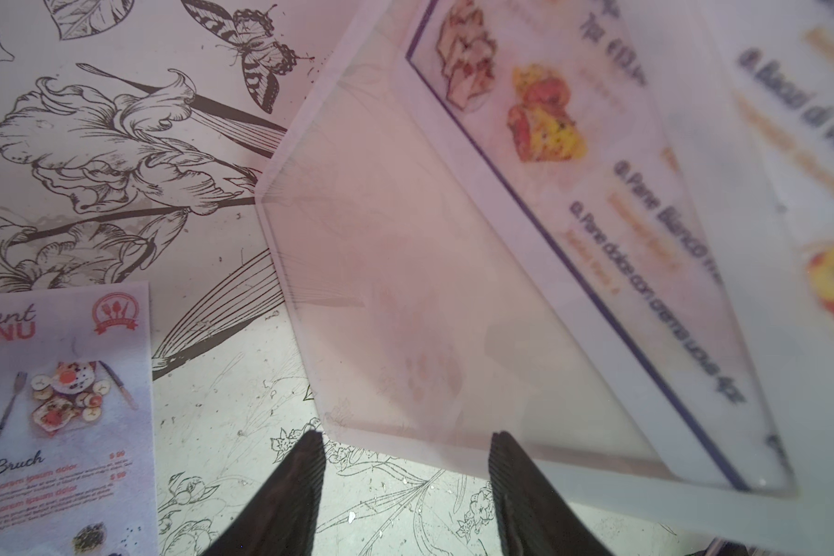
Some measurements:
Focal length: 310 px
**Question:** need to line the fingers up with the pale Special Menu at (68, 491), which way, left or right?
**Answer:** left

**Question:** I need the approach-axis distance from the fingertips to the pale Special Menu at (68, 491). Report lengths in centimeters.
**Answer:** 3 centimeters

